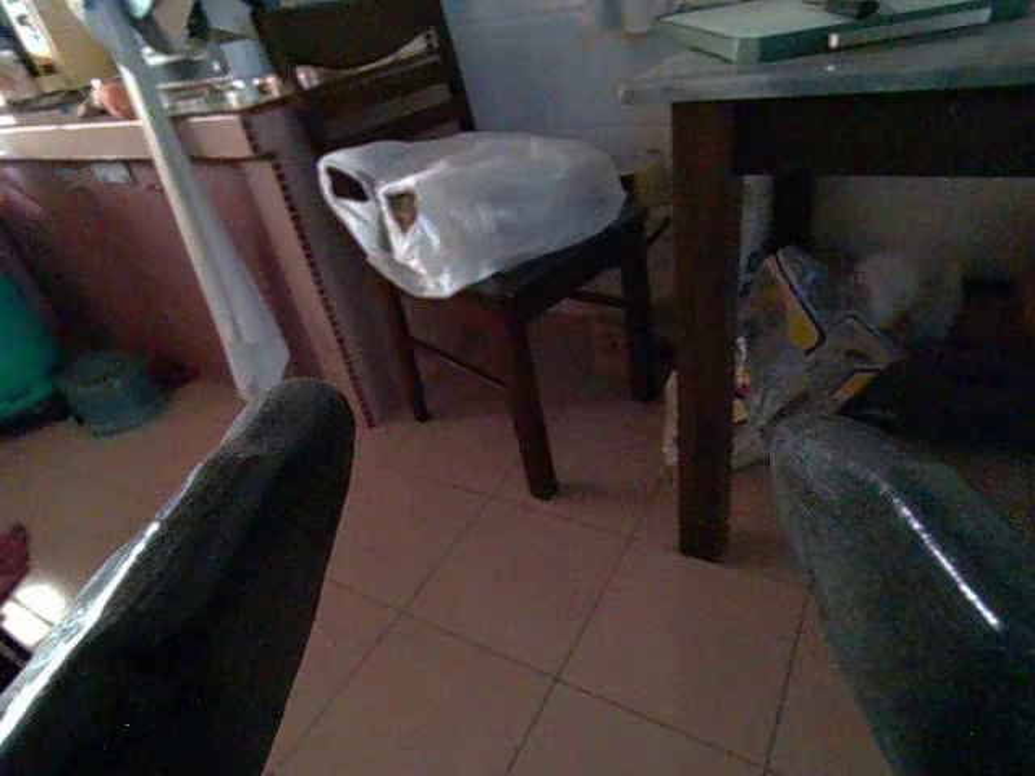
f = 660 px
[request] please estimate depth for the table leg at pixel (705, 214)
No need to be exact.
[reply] About 70 cm
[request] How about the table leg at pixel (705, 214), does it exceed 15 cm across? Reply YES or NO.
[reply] NO
